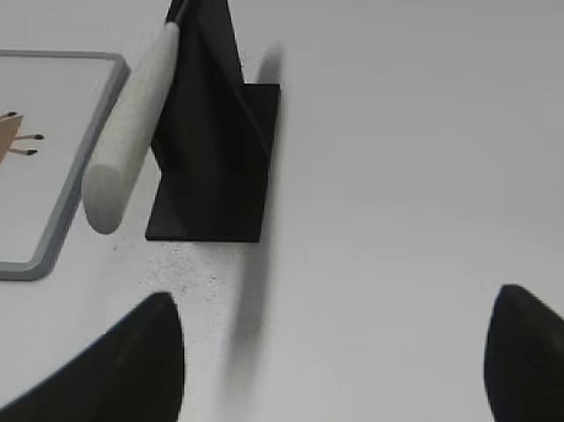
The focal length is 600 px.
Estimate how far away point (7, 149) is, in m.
0.454
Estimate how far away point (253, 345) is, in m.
0.364
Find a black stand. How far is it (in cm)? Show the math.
Pixel: (216, 124)
Endpoints: (201, 241), (229, 12)
Span in pixels = √((229 − 201)² + (241 − 12)²) = 231 px
True span ≈ 16.9 cm
Distance = focal length × true span ÷ span in pixels = 600 × 16.9 ÷ 231 = 43.9 cm
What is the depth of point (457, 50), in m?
0.520
